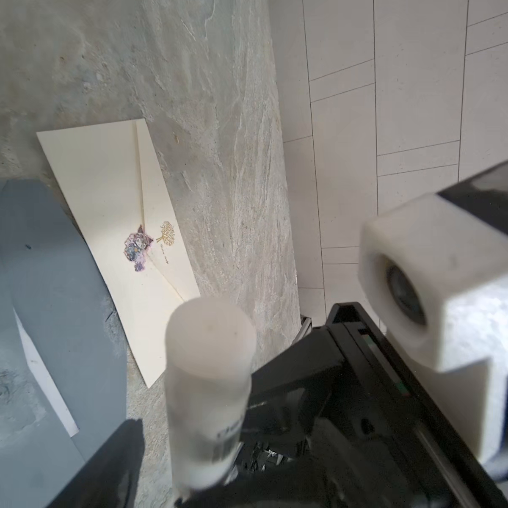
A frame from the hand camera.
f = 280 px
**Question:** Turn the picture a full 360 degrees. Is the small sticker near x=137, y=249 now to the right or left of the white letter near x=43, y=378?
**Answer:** right

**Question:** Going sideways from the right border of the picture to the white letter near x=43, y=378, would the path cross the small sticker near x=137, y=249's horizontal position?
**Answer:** yes

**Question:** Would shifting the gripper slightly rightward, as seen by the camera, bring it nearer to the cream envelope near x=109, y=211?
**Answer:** no

